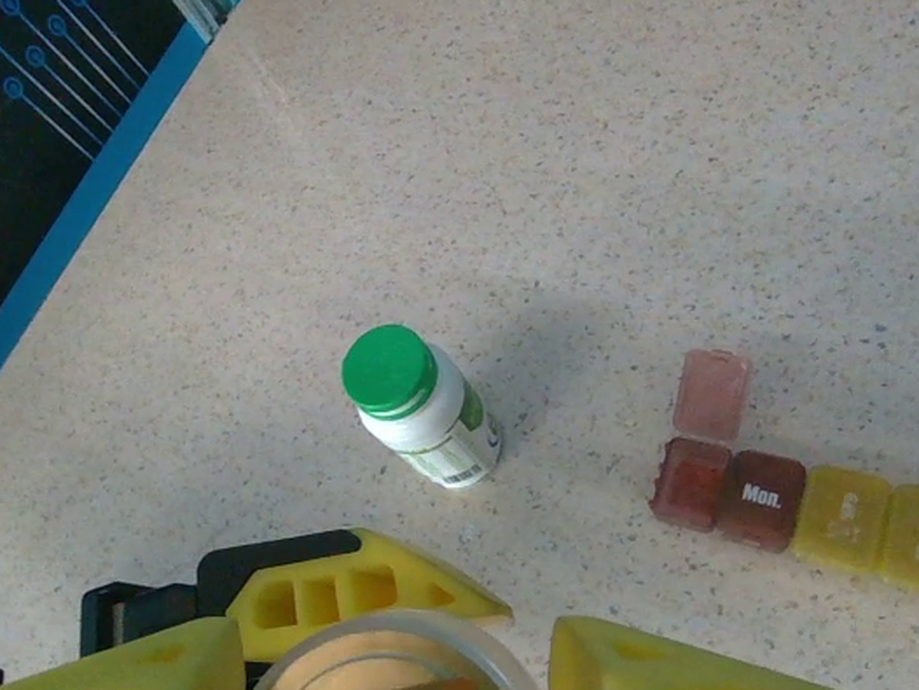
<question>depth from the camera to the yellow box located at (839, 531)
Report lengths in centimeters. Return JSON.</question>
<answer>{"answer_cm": 27.0}</answer>
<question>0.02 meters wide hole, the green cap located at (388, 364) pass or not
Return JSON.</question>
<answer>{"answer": false}</answer>
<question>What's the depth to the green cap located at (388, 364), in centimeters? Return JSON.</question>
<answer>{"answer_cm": 29.2}</answer>
